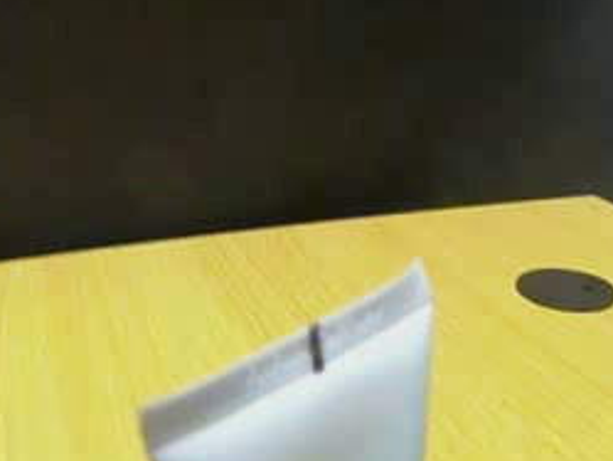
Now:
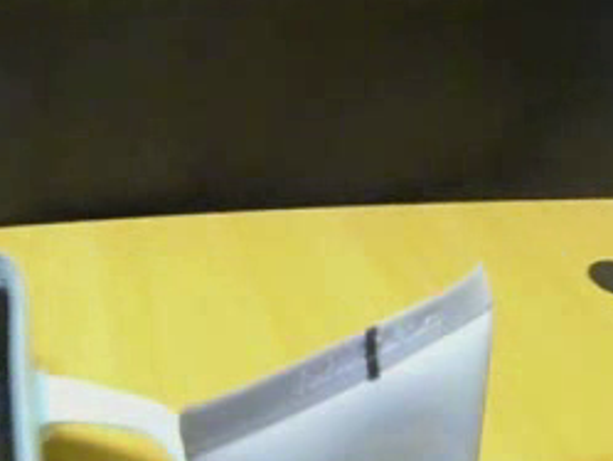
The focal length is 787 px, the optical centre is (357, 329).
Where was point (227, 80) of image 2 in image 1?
[15, 82]
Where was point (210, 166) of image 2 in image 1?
[9, 197]
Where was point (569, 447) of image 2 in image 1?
out of view
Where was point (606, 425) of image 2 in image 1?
out of view
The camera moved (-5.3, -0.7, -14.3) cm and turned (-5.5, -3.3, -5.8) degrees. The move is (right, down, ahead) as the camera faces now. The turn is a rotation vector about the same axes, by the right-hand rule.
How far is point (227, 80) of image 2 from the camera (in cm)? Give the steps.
Same point in image 1: (15, 82)
Lens distortion: too large to triangulate
Depth by eye ≈ 50.3 cm
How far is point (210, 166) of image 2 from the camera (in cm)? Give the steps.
Same point in image 1: (9, 197)
Lens distortion: too large to triangulate
Depth by eye ≈ 54.0 cm
